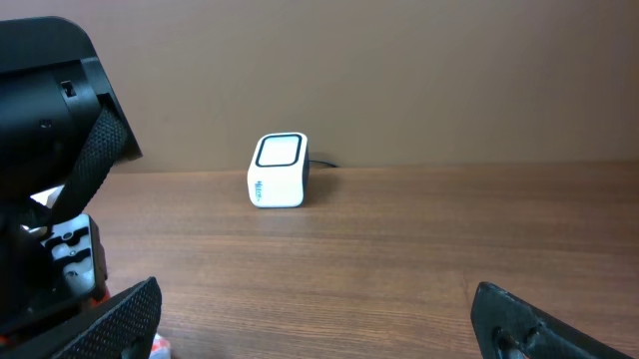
Input: How far in front of the end effector tip, along its axis, is the white barcode scanner, in m? Return JSON.
Output: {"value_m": 0.397}
Input: If the gripper were to line up with the white barcode scanner, would it shift left or right? Return JSON.
Output: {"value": "left"}
